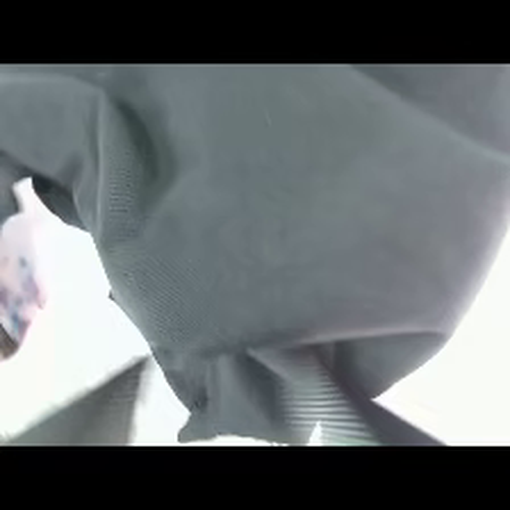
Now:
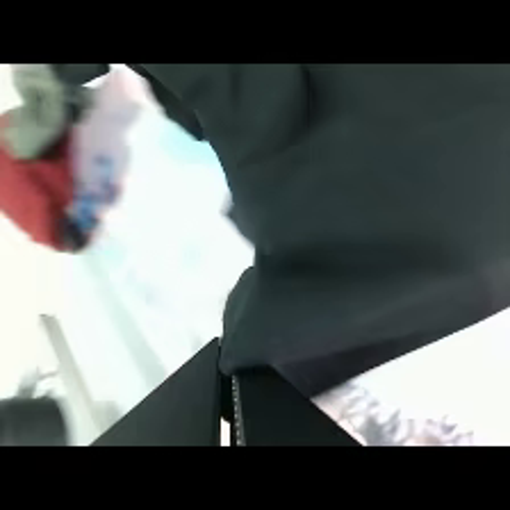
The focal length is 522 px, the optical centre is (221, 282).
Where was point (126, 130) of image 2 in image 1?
[26, 226]
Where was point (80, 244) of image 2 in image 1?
[6, 351]
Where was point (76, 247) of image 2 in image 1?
[3, 354]
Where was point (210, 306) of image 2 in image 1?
hidden
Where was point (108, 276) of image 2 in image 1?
[32, 376]
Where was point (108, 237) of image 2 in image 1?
[27, 336]
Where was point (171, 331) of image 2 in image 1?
hidden
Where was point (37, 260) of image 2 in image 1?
out of view
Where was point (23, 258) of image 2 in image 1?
out of view
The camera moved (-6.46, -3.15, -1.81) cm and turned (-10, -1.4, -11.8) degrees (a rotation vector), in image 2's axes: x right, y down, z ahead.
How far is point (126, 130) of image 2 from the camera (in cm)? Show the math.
Same point in image 1: (26, 226)
Lens distortion: small
Corrected for the turn = (26, 226) rotated by (10, 1.4, 11.8) degrees = (58, 93)
Shift in x = 58 - 126 = -68 px
Pixels from centre = 58 - 221 = -163 px
Depth = (focal length * move right - pixels from centre * move ahead) / shift = (522 * (-6.46) - (-163) * (-1.81)) / (-68) = (-3372.12 - 295.03) / (-68) = -3667.15 / (-68) = 53.9 cm
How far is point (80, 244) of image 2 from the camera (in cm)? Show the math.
Same point in image 1: (6, 351)
Lens distortion: small
Corrected for the turn = (6, 351) rotated by (10, 1.4, 11.8) degrees = (21, 216)
Shift in x = 21 - 80 = -59 px
Pixels from centre = 21 - 221 = -200 px
Depth = (focal length * move right - pixels from centre * move ahead) / shift = (522 * (-6.46) - (-200) * (-1.81)) / (-59) = (-3372.12 - 362) / (-59) = -3734.12 / (-59) = 63.3 cm
